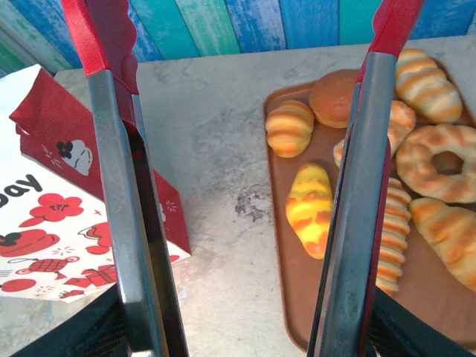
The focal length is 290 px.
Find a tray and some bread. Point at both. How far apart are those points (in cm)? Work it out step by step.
Tray: pixel (297, 291), depth ≈ 34.7 cm
Bread: pixel (309, 208), depth ≈ 34.8 cm
Offset in the image plane ≈ 9.9 cm
Depth offset = 34.8 - 34.7 = 0.1 cm
Total distance = √(offset in the image plane² + depth offset²) = √(9.9² + 0.1²) = 9.9 cm
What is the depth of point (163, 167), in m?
0.501
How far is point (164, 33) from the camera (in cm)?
59.9
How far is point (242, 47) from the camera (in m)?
0.583
